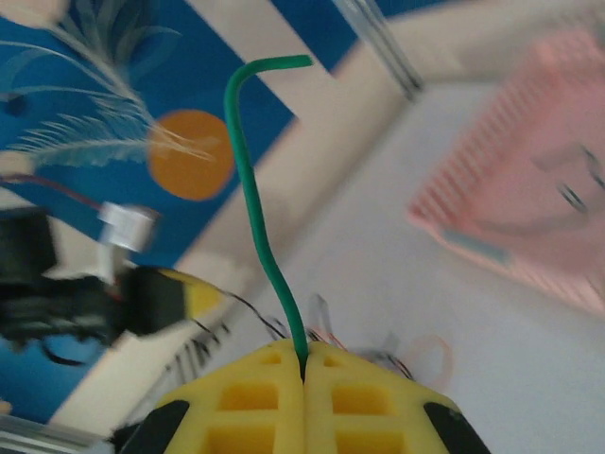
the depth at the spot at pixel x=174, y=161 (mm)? approx. 662 millimeters
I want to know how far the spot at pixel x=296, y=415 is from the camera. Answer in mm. approx. 61 millimeters
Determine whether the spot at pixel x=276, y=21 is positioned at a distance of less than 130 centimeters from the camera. yep
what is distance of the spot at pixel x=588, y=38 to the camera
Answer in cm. approx. 41.8 centimeters
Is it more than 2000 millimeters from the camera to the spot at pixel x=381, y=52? nope
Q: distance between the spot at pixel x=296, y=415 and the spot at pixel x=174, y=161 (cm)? approx. 65.9 centimeters
